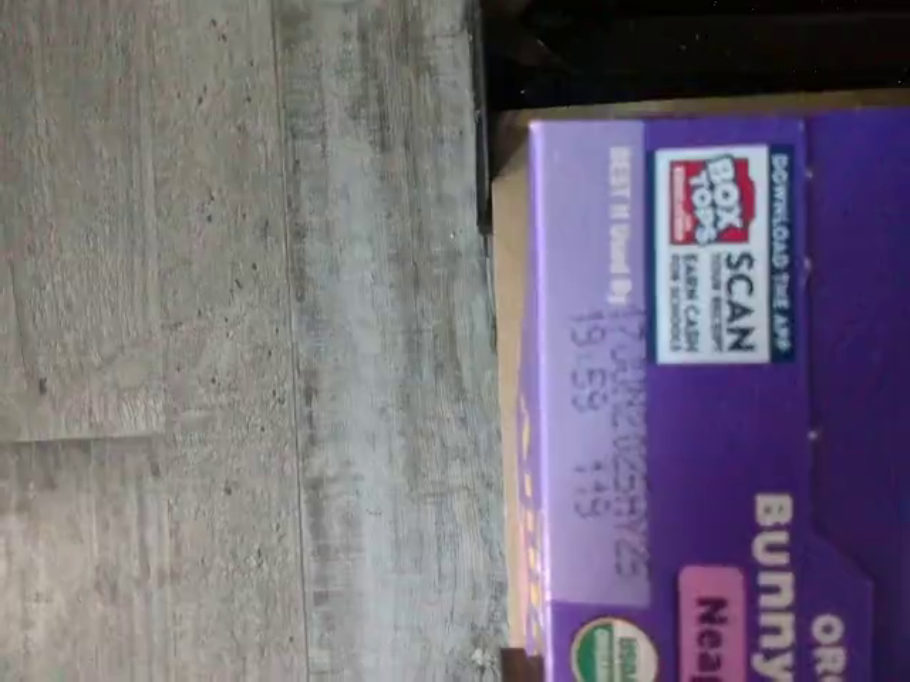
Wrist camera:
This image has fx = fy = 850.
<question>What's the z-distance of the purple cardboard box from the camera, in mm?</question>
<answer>97 mm.</answer>
